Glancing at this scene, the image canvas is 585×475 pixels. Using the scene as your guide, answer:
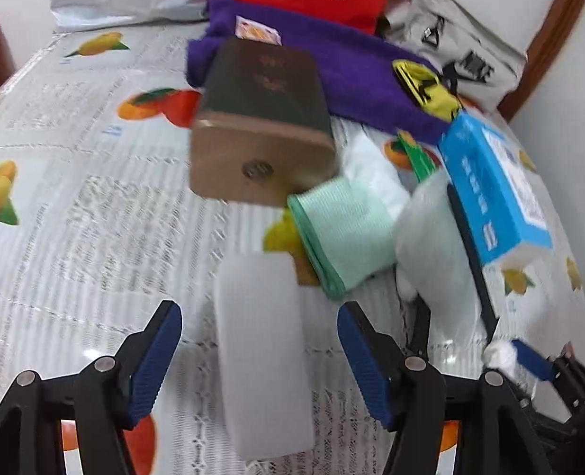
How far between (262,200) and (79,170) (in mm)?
134

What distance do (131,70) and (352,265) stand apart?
0.28 meters

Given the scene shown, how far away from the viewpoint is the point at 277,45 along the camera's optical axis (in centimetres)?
19.2

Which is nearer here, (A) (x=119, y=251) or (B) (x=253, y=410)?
(B) (x=253, y=410)

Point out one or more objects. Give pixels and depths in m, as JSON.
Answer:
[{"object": "white foam block", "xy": [260, 353], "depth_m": 0.100}, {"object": "purple towel", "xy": [359, 68], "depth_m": 0.343}, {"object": "dark green box", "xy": [265, 130], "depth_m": 0.140}, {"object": "folded mint-green cloth", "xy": [340, 229], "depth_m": 0.180}]

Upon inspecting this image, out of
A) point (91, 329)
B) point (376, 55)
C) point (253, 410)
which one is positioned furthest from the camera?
point (376, 55)

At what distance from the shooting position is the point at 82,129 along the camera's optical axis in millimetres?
178

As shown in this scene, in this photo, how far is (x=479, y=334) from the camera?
195mm

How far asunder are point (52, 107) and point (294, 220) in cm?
24.5

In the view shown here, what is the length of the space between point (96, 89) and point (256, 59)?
16.3cm

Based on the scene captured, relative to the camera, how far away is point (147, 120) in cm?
20.0

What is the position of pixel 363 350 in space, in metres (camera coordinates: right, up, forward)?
(0.024, -0.037, 0.088)

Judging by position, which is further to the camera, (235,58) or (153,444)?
(235,58)

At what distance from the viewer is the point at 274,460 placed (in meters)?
0.12

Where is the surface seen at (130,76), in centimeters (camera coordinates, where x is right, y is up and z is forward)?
(-15.5, 15.9, 22.2)

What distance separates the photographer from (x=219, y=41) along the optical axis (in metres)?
0.19

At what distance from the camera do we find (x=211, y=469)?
10.8cm

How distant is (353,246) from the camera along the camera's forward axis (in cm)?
18.0
